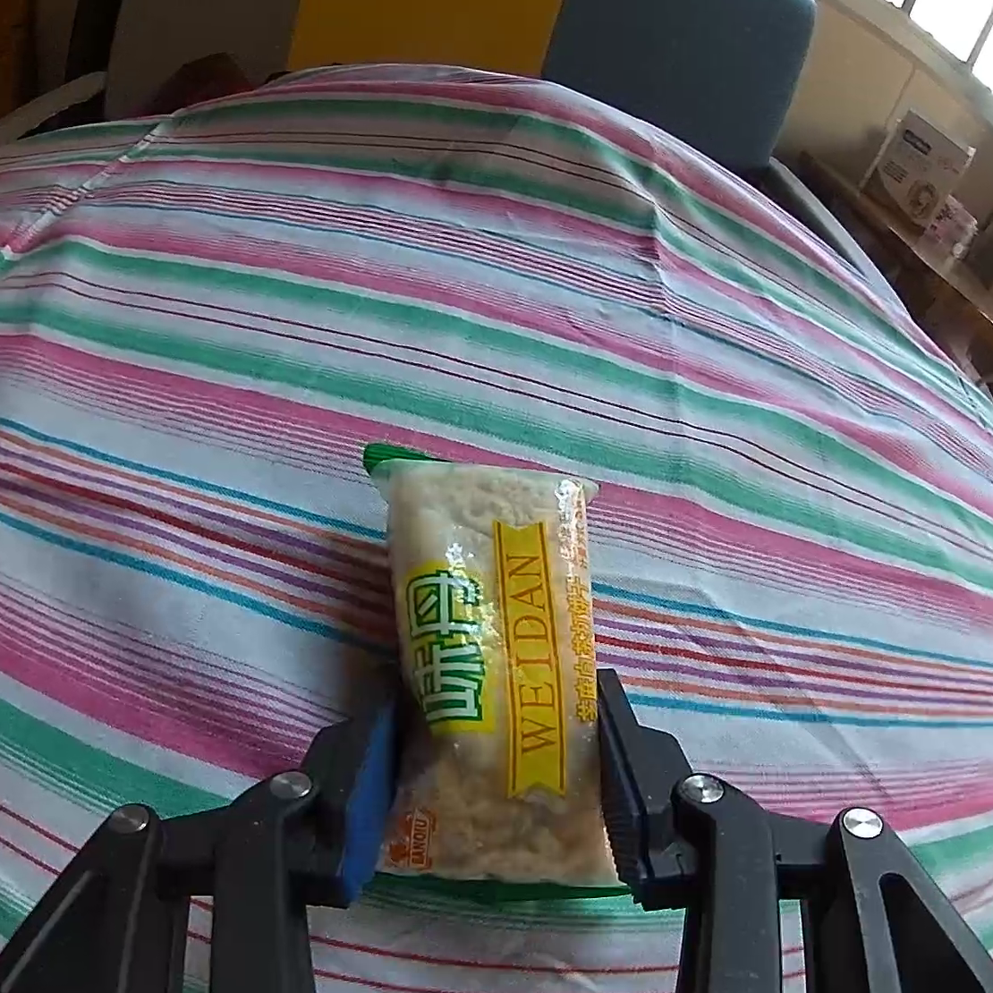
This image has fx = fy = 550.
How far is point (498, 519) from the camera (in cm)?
11.7
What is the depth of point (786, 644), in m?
0.16
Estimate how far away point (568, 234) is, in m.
0.26
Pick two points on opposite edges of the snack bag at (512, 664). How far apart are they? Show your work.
Real size ≈ 3.8 cm
Edge pixels: (402, 669), (594, 662)
Apparent size = √((594 − 402)² + (669 − 662)²) = 192 px
